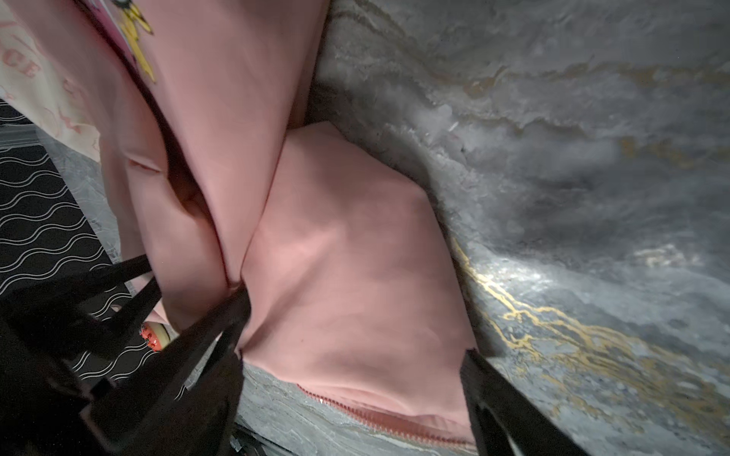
<question>What is the distance between the camera and the point at <534, 401>? (in cm)</question>
<answer>13.5 cm</answer>
<question>The point at <568, 236> or the point at <367, 149>: which one is farther away from the camera?</question>
<answer>the point at <367, 149></answer>
<question>Camera-to-point at <443, 239> range? (in cm)</question>
<answer>12.6 cm</answer>
<question>distance from camera to the point at <489, 198>? (in cm)</question>
<answer>11.3 cm</answer>
<question>Checking: how far is the point at <610, 233> from my camera right now? (in cm)</question>
<answer>9.5 cm</answer>
<question>Report the depth value at the point at <75, 198>. (in cm)</question>
<answer>59.3 cm</answer>
